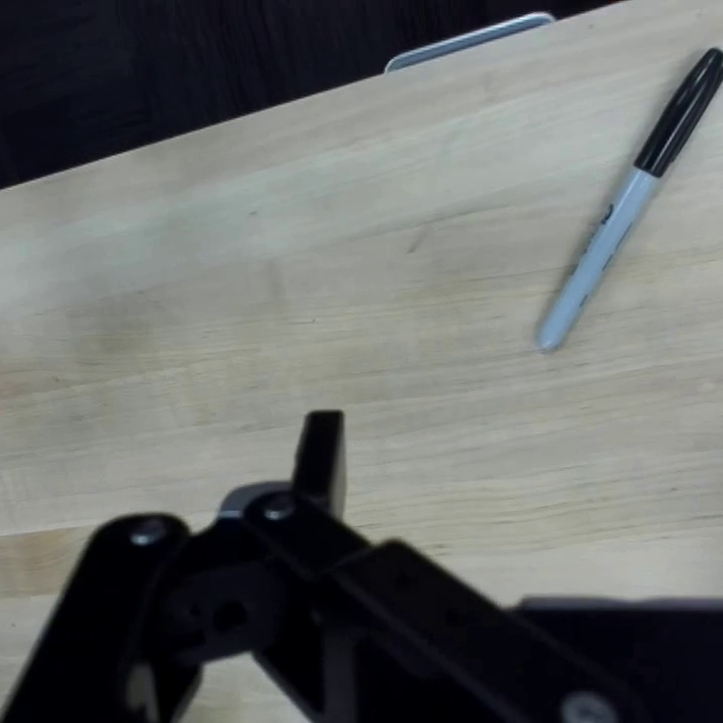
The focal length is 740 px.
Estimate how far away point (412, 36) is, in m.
1.16
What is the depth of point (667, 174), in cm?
30.8
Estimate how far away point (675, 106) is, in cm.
29.5
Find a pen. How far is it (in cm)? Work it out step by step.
Location: (699, 86)
Opposite edges: (539, 347), (721, 50)
Apparent span = sqrt((721 - 539)^2 + (347 - 50)^2) = 348 px
Real span: about 14.0 cm
Depth = focal length * real span / apparent span = 740 * 14.0 / 348 = 29.8 cm
